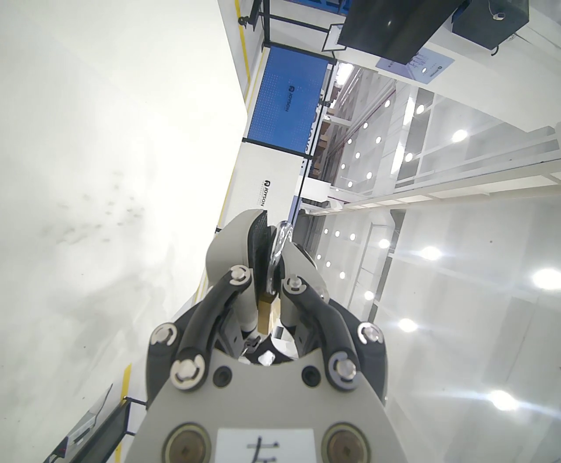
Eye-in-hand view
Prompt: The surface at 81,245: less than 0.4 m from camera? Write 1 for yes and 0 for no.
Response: 1

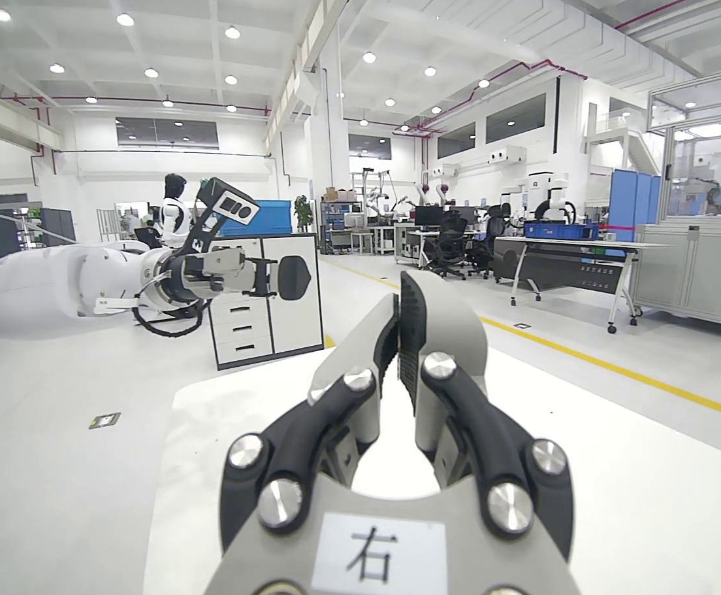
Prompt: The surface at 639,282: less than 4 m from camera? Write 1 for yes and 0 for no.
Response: 1

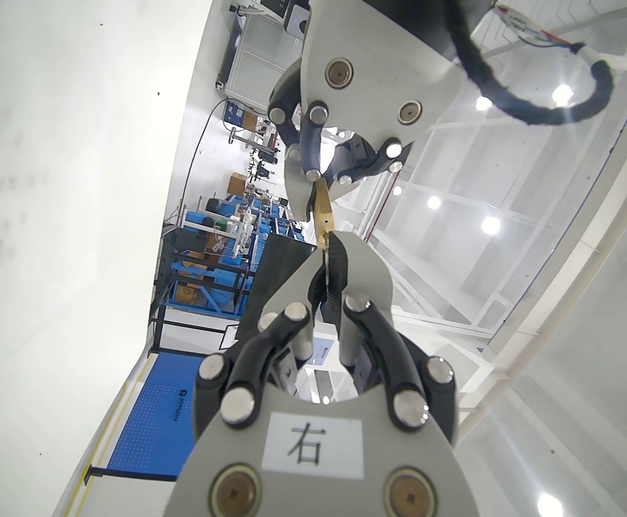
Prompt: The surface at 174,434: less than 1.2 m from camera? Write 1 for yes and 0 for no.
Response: 0

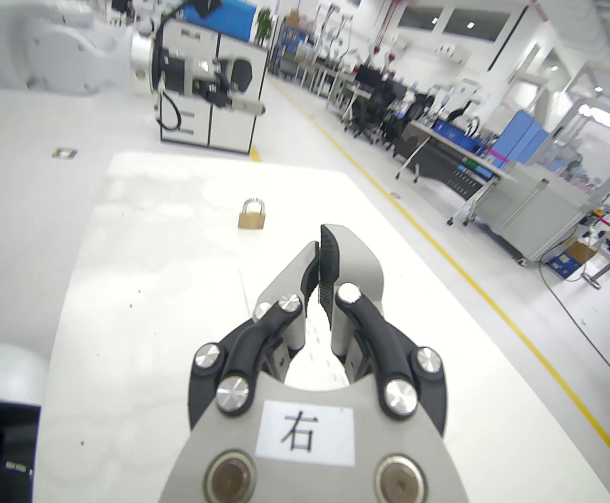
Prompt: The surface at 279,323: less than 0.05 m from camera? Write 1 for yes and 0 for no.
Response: 0

